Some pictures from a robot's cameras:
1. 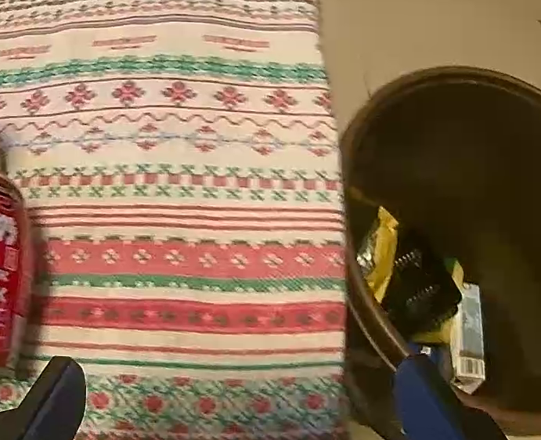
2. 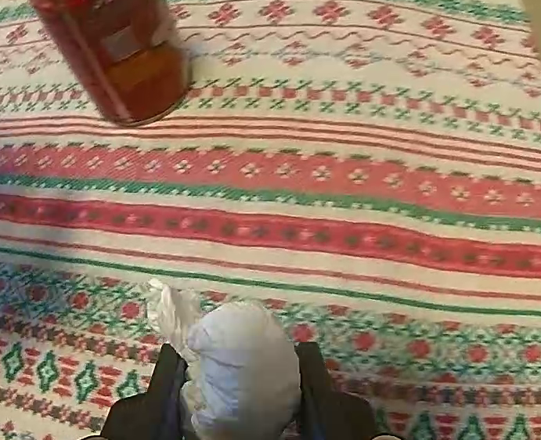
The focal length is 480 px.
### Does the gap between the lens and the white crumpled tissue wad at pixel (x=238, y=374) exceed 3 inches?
yes

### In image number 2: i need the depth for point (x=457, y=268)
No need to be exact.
~7 inches

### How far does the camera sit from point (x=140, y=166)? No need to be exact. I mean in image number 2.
~8 inches

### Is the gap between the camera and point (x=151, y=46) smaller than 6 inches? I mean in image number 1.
no

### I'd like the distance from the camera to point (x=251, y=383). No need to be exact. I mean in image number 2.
~4 inches

